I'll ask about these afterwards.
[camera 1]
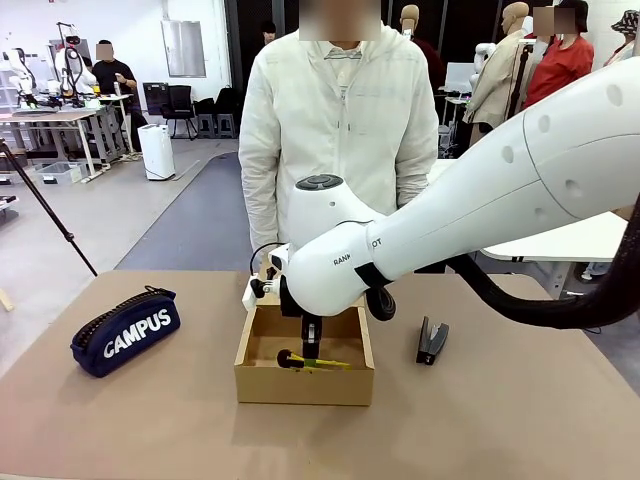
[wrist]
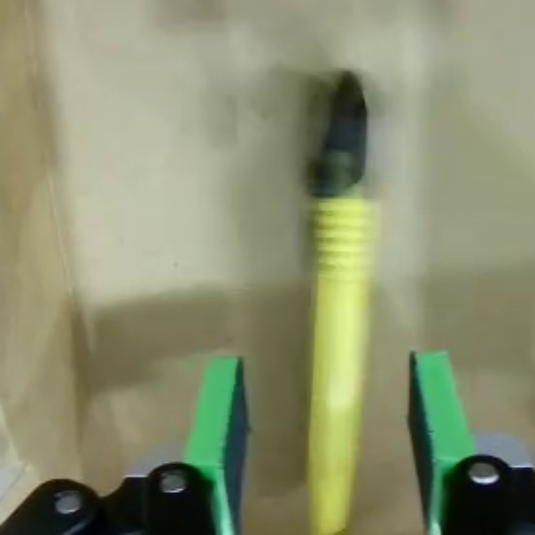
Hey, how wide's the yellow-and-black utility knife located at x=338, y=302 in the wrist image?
About 1.6 cm.
